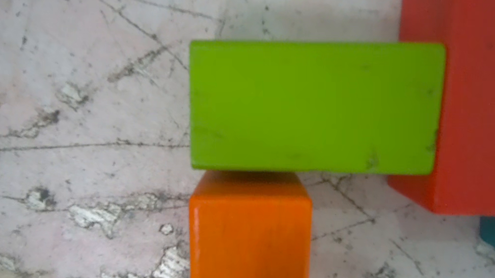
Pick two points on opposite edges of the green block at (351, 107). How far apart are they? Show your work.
Real size ≈ 6.0 cm
Opposite edges: (190, 107), (441, 108)
Size in pixels = √((441 - 190)² + (108 - 107)²) = 251 px
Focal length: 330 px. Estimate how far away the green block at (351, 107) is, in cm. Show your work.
Distance from the camera = focal length × real size / size in pixels = 330 × 6.0 / 251 = 7.9 cm
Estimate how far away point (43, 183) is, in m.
0.116
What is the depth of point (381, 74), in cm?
7.9
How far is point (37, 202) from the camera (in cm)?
11.7
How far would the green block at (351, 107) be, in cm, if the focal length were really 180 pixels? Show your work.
Distance from the camera = focal length × real size / size in pixels = 180 × 6.0 / 251 = 4.3 cm
